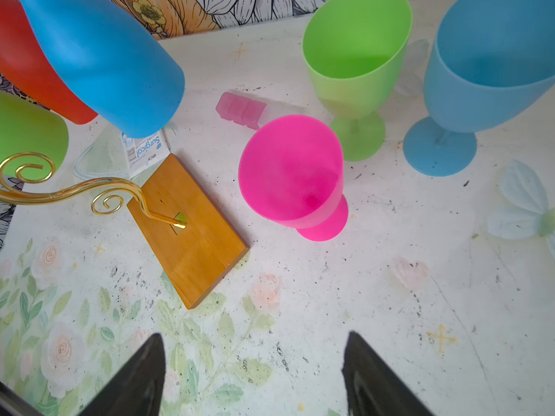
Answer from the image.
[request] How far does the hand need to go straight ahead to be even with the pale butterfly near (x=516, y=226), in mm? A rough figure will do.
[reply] 168
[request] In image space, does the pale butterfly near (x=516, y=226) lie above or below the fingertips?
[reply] above
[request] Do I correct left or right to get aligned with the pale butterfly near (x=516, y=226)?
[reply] right
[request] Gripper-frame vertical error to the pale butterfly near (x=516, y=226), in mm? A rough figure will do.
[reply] down by 57
